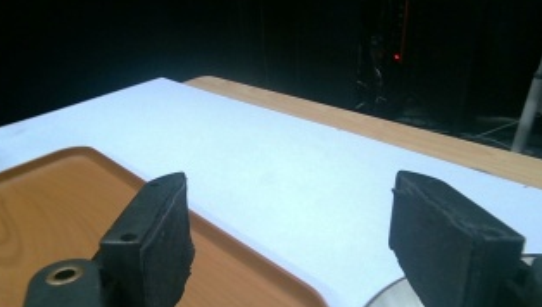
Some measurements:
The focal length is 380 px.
farther from camera: the point at 263,4 or the point at 83,25? Use a full sentence.
Checking the point at 263,4 against the point at 83,25, the farther from the camera turns out to be the point at 263,4.
Which is the far one, the point at 242,207 or the point at 211,249? Use a full sentence.
From the camera's viewpoint, the farther of the point at 242,207 and the point at 211,249 is the point at 242,207.
Which is farther from the spot the photo was taken from, the point at 268,73 or the point at 88,4? Use a full sentence.
Of the point at 268,73 and the point at 88,4, the camera is farther from the point at 268,73.
